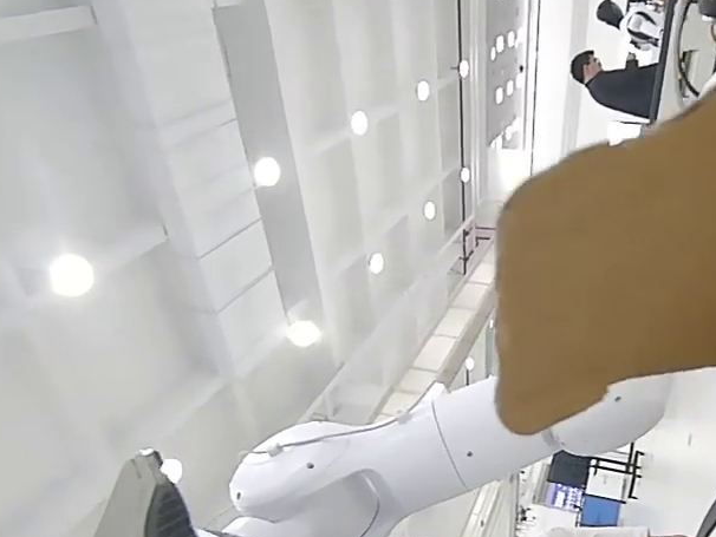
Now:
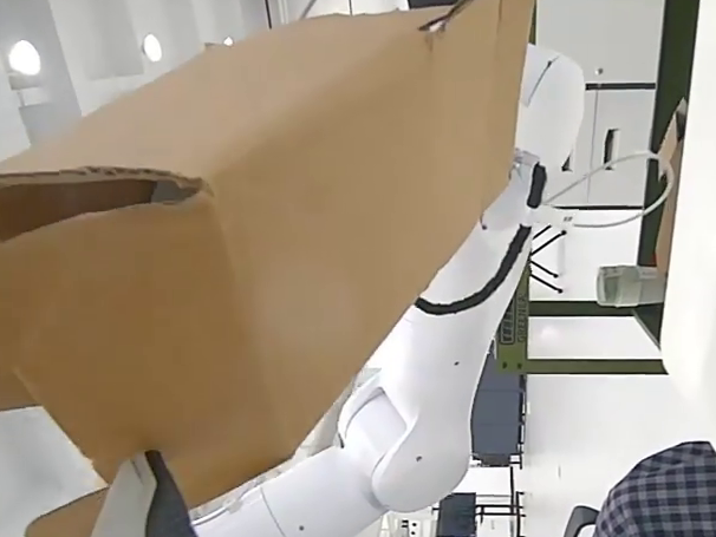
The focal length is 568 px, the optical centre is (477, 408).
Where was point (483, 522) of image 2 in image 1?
[596, 475]
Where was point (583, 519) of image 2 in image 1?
out of view
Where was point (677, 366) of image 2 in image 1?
out of view
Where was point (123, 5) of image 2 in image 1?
out of view
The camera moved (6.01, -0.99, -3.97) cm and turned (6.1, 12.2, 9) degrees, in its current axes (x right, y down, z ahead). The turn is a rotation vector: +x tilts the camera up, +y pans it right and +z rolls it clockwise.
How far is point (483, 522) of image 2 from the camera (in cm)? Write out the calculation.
Match in image 1: (596, 475)
Lens distortion: small
Corrected for the turn = (596, 475) rotated by (-6.1, -12.2, -9) degrees = (488, 525)
Shift in x = 488 - 483 = 5 px, too small to triangulate
Depth by eye ≈ 487.6 cm
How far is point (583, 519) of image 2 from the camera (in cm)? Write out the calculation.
Match in image 1: out of view, so can't triangulate
Depth by eye ≈ 104.3 cm
